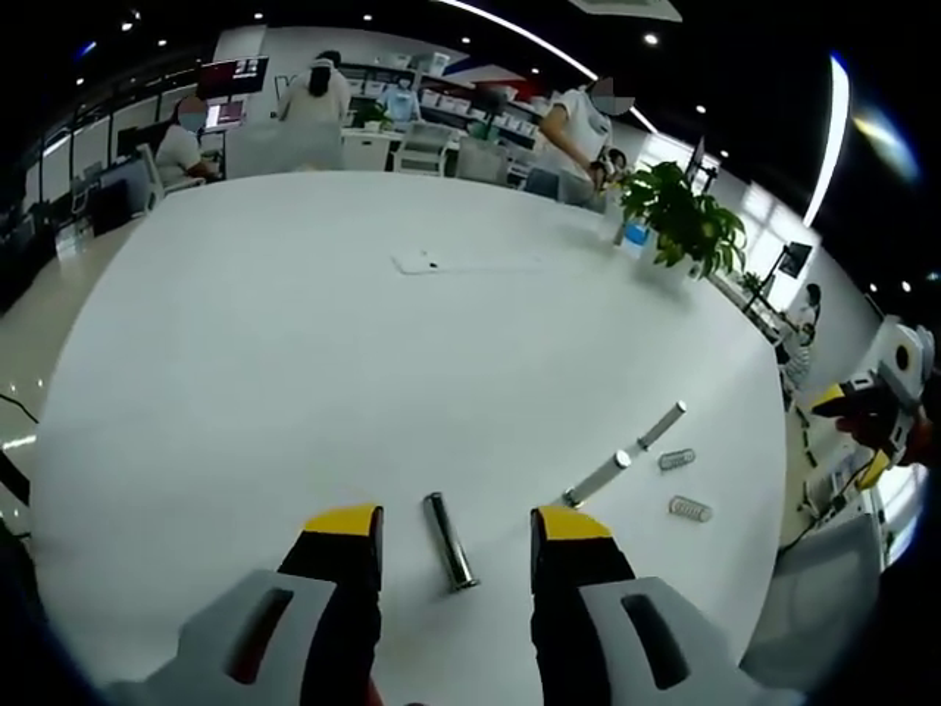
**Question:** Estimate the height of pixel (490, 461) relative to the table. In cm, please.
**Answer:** 0.0

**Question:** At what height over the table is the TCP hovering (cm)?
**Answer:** 5.8

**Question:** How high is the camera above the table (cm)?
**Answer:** 17.5

